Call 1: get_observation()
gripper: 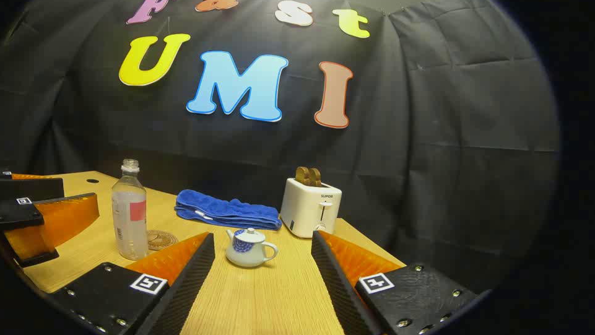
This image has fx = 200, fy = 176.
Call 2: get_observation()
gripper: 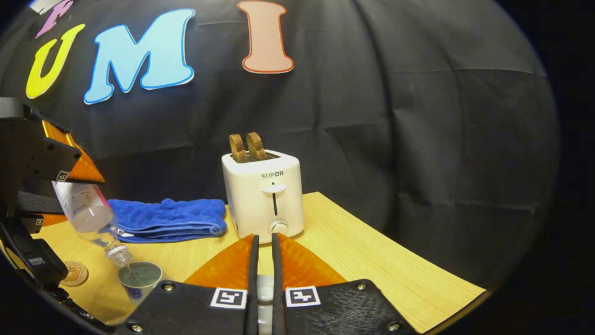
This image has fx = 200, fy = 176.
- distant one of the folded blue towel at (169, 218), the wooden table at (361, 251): the folded blue towel
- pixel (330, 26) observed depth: 52 cm
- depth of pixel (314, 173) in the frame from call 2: 60 cm
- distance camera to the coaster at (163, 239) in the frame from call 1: 33 cm
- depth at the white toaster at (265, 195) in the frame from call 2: 30 cm
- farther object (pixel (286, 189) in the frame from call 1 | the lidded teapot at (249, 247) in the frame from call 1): pixel (286, 189) in the frame from call 1
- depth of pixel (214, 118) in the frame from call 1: 64 cm
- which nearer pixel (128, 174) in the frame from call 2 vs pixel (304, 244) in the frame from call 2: pixel (304, 244) in the frame from call 2
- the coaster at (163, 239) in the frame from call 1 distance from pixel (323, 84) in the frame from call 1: 80 cm
